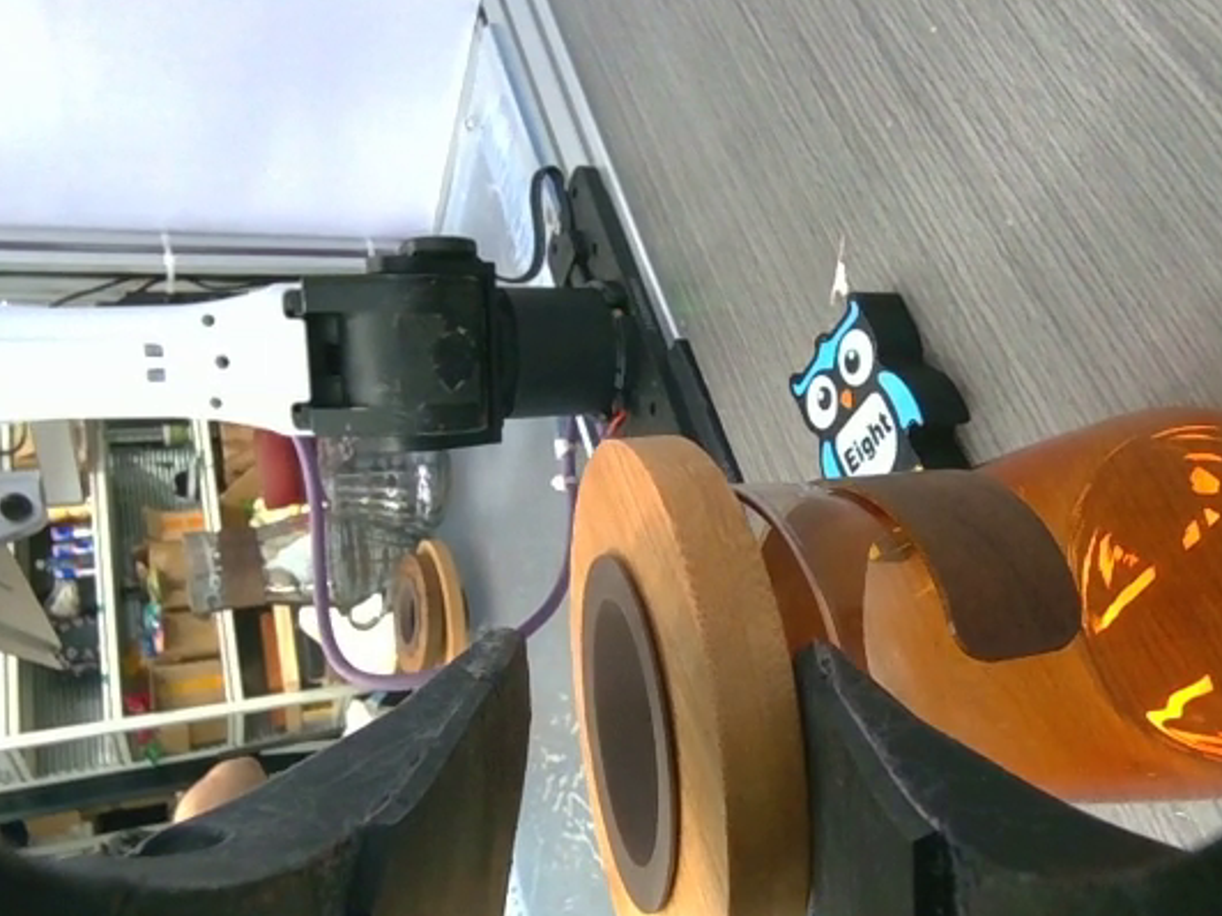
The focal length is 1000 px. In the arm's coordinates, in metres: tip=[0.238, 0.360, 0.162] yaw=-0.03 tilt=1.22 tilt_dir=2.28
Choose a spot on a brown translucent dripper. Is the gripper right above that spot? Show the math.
Brown translucent dripper: at (1126, 631)
Spot straight below the gripper: (658, 656)
Gap right in the picture ≈ 0.017 m
Gap up in the picture ≈ -0.001 m
Picture right, in the arm's axes = (cos(yaw), sin(yaw)) = (cos(-0.03), sin(-0.03)) = (1.000, -0.030)
Picture up, in the arm's axes = (-sin(yaw), cos(yaw)) = (0.030, 1.000)
Move = gap right * picture right + gap up * picture up = 0.017 * (1.000, -0.030) + (-0.001) * (0.030, 1.000) = (0.017, -0.002) m
Target = tip + move = (0.238, 0.360) + (0.017, -0.002) = (0.255, 0.358) m
Distance to move = sqrt(0.017^2 + (-0.002)^2) = 0.017 m
Lined up (within 0.02 m)? 0.017 < 0.02, so yes
